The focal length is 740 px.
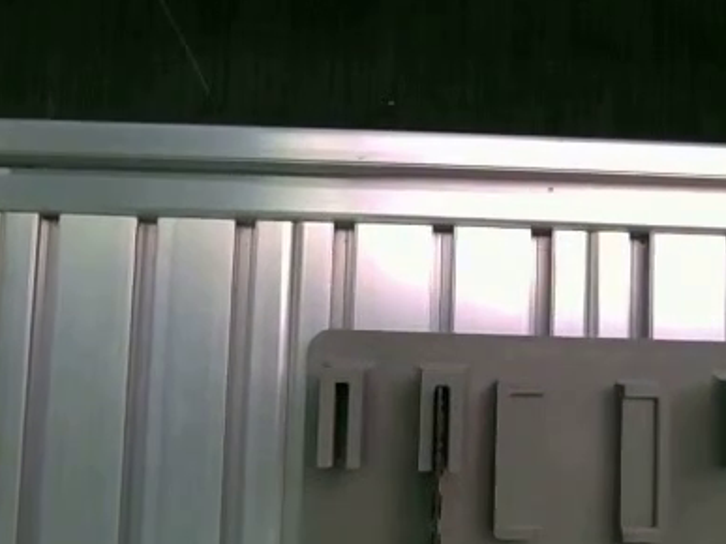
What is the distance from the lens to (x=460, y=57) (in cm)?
111.3

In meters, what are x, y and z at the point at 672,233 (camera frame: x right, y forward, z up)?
(0.125, 0.290, 0.016)

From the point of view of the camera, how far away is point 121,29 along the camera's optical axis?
1.163 meters

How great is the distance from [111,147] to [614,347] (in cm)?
21.5

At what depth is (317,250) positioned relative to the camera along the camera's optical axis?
0.989ft

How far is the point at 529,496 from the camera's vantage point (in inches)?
10.56

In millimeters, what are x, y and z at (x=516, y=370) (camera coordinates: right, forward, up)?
(59, 281, -38)

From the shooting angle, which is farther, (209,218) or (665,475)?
(209,218)

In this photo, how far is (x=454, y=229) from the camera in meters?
0.298

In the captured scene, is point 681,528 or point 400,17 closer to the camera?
point 681,528

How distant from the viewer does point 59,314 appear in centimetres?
30.7

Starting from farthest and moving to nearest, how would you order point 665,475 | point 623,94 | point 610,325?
point 623,94, point 610,325, point 665,475

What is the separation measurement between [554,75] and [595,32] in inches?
3.69

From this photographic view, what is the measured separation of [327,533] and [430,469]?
0.053 meters

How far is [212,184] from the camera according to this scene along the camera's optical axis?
1.008 feet

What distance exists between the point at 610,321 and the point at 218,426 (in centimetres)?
16.1

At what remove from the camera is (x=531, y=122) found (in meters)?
1.093

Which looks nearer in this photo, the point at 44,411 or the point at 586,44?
the point at 44,411

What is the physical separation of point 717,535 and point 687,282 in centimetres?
9.9

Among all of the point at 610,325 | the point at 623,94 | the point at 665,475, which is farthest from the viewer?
the point at 623,94

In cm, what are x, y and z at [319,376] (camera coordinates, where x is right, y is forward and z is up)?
(-1.5, 26.8, -3.7)

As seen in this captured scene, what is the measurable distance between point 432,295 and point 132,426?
0.129 meters

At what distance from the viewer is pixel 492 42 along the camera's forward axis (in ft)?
3.648
